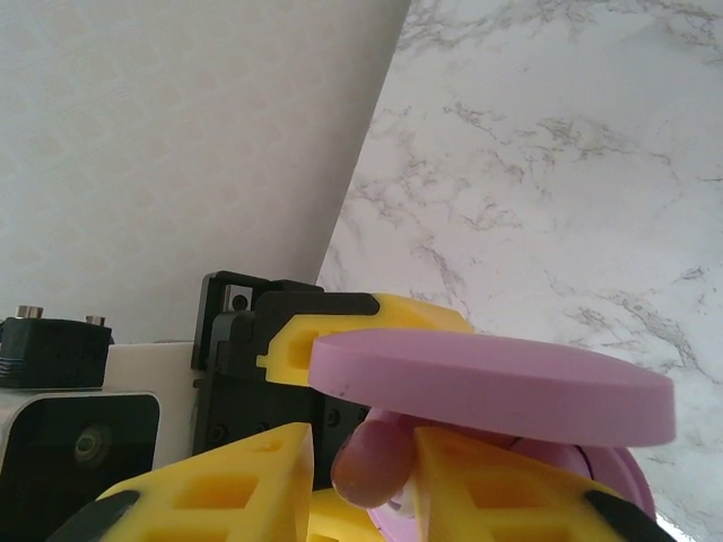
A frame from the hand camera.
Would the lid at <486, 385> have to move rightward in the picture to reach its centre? no
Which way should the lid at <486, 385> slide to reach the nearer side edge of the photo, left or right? right
